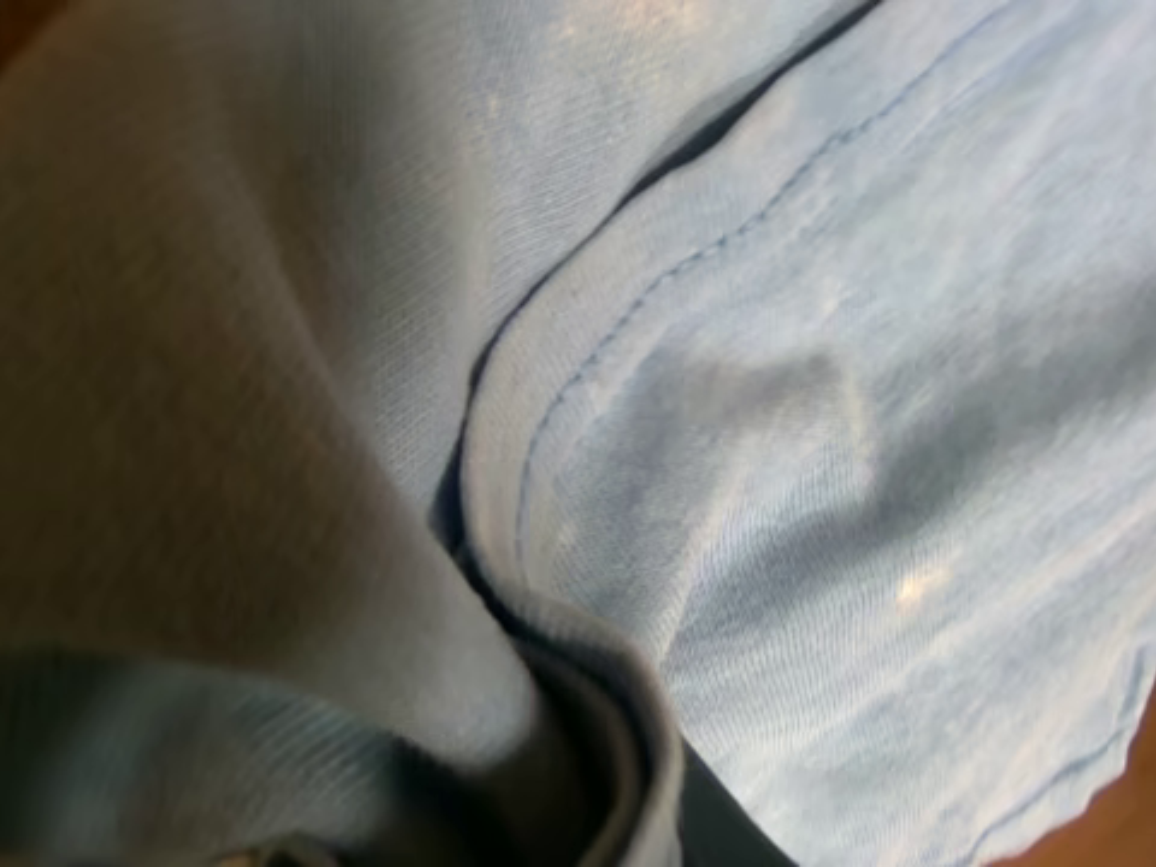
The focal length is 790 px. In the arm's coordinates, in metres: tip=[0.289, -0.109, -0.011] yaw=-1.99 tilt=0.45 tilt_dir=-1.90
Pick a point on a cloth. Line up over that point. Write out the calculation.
Cloth: pixel (266, 393)
Spot straight below the gripper: (525, 712)
Offset right in the picture ~ -0.026 m
Offset up in the picture ~ 0.050 m
Picture right, in the arm's axes = (cos(yaw), sin(yaw)) = (cos(-1.99), sin(-1.99)) = (-0.407, -0.913)
Picture up, in the arm's axes = (-sin(yaw), cos(yaw)) = (0.913, -0.407)
Move = offset right * picture right + offset up * picture up = -0.026 * (-0.407, -0.913) + 0.050 * (0.913, -0.407) = (0.056, 0.003) m
Goal = tip + move = (0.289, -0.109) + (0.056, 0.003) = (0.345, -0.106) m
Distance to move = sqrt(0.056**2 + 0.003**2) = 0.056 m
Lined up before moving (within 0.02 m)? 0.056 >= 0.02, so no
